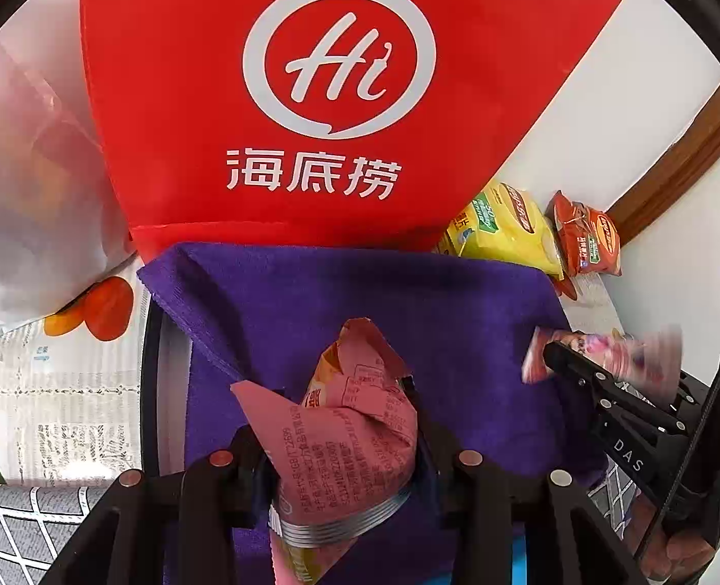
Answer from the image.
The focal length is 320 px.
Let me know the depth of the crumpled pink snack packet @ (x=344, y=439). (in inches) Answer in JSON. Answer: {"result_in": 3.0}
Which of the surface at (x=340, y=280) and the surface at (x=123, y=105) is at the greater distance from the camera? Answer in JSON. Answer: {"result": "surface at (x=340, y=280)"}
Between the surface at (x=160, y=369) and the purple cloth @ (x=349, y=300), how far is it? (in inches) Answer in JSON. Answer: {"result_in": 5.3}
